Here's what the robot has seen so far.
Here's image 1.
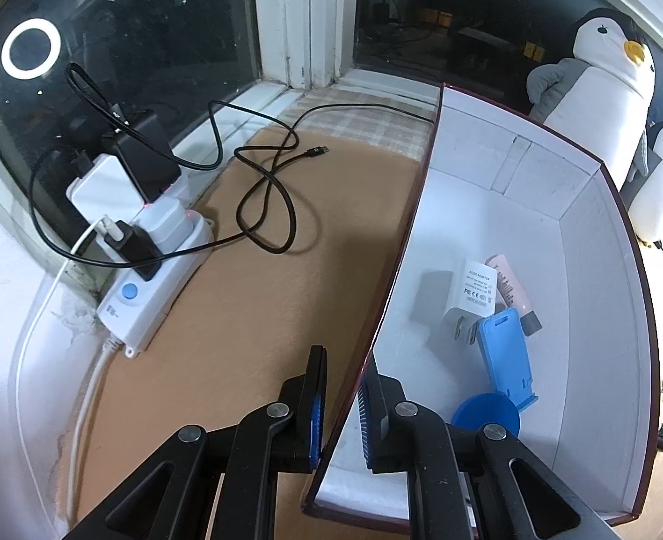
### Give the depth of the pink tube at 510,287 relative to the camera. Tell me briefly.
Estimated at 19.4 cm.

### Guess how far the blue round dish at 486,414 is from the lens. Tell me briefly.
Roughly 14.7 cm.

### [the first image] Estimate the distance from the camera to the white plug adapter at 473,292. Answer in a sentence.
Its depth is about 18.6 cm.

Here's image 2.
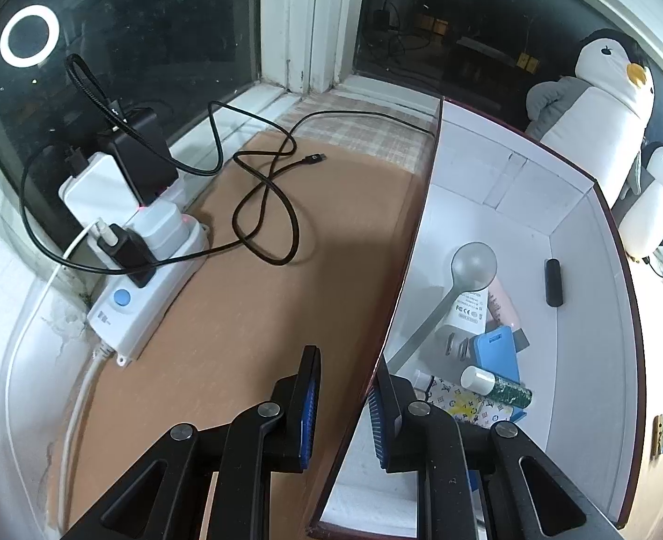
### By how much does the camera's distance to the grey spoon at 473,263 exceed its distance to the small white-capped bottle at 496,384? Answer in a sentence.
The gap is 4.2 cm.

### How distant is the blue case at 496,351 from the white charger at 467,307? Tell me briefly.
Roughly 3.9 cm in a straight line.

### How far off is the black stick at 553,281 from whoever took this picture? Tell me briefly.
Depth: 22.7 cm.

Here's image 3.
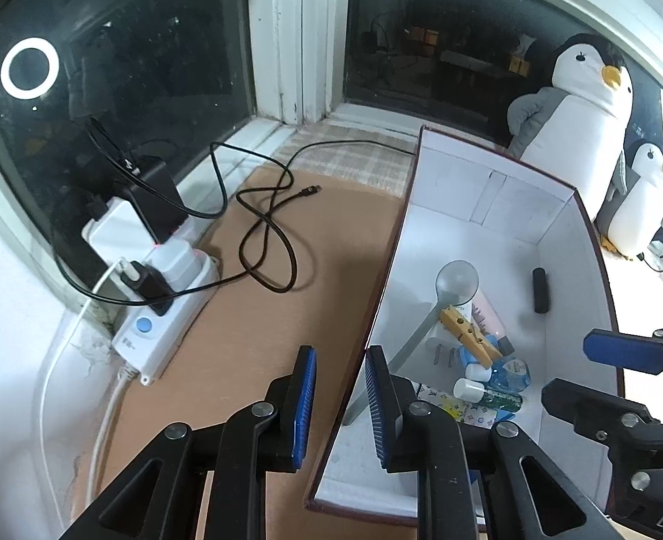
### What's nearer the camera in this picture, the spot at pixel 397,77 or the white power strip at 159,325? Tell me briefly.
Should be the white power strip at 159,325.

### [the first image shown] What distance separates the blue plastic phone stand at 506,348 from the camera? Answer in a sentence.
I'd estimate 16.6 cm.

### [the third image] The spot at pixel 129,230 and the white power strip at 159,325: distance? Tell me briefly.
Close to 8.1 cm.

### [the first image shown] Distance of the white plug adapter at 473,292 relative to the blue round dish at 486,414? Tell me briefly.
Somewhere around 8.5 cm.

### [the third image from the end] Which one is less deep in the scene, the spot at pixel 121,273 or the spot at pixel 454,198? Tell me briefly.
The spot at pixel 121,273.

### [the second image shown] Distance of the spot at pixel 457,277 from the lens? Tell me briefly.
Maybe 19.7 cm.

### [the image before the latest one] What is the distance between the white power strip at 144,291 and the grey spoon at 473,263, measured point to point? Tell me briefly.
24.1 cm

